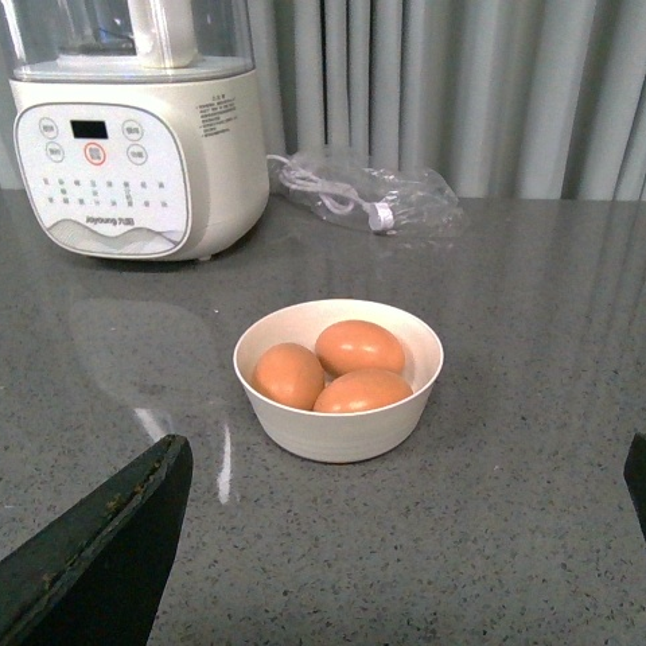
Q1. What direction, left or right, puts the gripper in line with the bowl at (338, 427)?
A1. left

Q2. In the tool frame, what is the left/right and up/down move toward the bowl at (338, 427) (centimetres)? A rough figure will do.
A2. left: 2; down: 11

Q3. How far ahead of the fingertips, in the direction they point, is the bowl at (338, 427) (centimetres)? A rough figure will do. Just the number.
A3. 13

